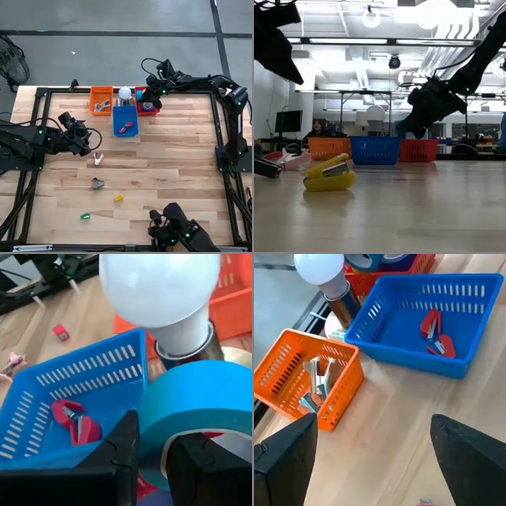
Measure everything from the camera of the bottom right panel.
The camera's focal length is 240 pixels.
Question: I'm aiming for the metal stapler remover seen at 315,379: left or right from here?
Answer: left

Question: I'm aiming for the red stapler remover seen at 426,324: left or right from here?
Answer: right

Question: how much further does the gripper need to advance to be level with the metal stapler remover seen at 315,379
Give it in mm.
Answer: 230 millimetres

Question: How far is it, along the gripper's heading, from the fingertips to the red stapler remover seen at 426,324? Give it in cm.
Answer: 22.1 centimetres

